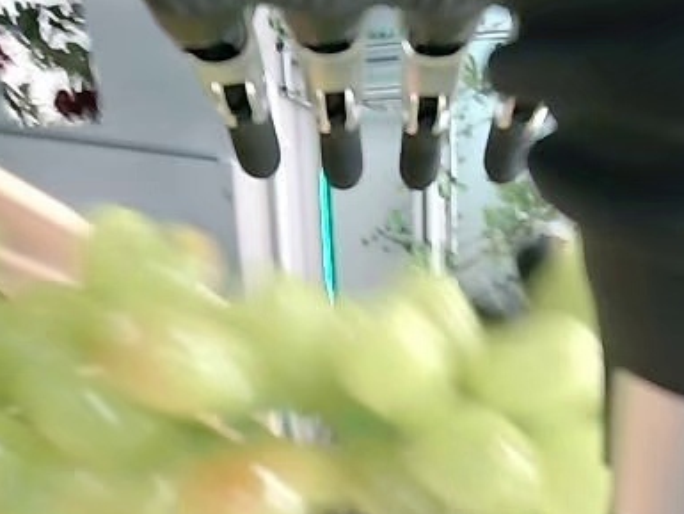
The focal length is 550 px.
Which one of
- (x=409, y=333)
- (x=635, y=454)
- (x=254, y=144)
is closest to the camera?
(x=635, y=454)

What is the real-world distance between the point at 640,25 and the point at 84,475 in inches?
4.63

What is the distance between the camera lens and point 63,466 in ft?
0.369

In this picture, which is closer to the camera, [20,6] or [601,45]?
[601,45]

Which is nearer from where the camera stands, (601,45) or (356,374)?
(601,45)

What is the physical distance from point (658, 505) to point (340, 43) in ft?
0.385

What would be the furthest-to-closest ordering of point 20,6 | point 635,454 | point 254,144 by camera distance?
point 20,6 > point 254,144 > point 635,454

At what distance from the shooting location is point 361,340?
4.28 inches

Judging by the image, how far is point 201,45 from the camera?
4.81 inches

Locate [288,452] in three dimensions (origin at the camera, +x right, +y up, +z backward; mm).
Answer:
(-11, -40, -112)

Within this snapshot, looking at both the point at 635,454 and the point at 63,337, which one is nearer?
the point at 635,454

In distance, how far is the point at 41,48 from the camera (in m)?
0.429

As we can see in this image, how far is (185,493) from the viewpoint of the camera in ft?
0.363

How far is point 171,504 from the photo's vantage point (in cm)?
11.1

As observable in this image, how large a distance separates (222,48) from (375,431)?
8.7cm

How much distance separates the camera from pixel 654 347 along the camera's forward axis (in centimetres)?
6.6

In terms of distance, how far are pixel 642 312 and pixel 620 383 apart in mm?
14

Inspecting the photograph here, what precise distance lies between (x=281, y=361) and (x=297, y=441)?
18 millimetres

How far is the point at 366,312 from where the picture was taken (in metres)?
0.114

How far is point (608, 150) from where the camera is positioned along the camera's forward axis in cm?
5.9

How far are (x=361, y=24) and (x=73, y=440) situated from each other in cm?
10.7

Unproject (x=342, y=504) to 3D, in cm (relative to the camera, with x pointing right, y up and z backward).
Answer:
(0.0, -5.4, -11.6)

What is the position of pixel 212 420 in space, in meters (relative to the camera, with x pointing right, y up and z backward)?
(-0.026, -0.033, -0.111)
